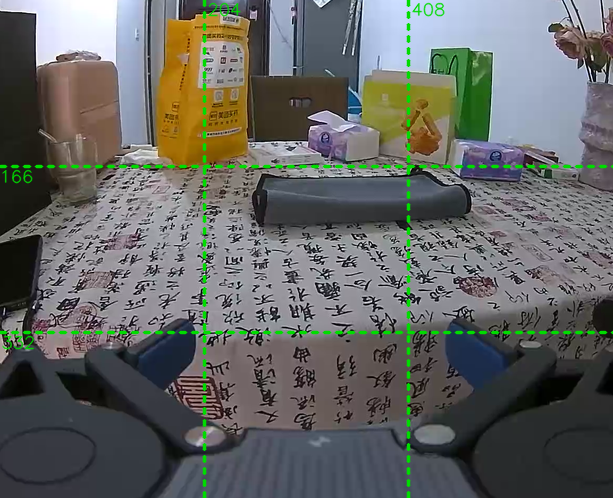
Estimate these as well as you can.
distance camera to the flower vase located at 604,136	65.1 centimetres
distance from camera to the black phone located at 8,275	33.2 centimetres
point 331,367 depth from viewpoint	30.2 centimetres
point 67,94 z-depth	54.9 centimetres
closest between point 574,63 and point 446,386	point 446,386
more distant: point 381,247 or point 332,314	point 381,247
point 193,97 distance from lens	70.2 centimetres
